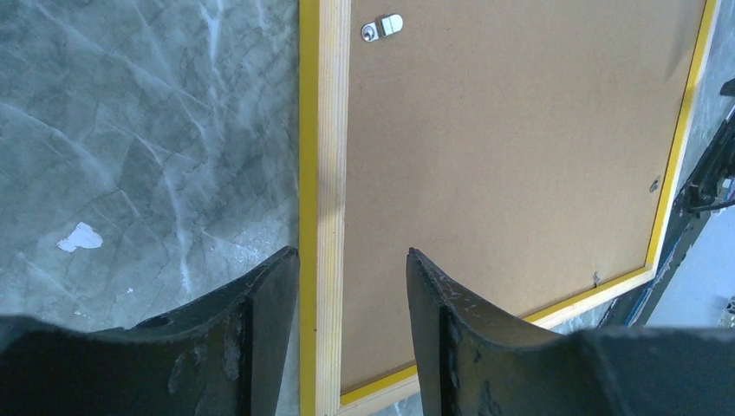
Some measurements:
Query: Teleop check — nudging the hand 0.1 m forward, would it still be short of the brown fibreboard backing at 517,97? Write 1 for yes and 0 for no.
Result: 1
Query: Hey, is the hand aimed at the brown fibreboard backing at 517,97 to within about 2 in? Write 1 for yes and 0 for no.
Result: 0
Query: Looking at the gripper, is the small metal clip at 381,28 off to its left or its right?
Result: right
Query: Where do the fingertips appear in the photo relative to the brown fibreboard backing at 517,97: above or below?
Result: below
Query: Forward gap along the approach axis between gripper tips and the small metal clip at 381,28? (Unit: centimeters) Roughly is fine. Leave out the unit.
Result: 11
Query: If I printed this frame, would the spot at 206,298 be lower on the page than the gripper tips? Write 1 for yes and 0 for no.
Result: 1
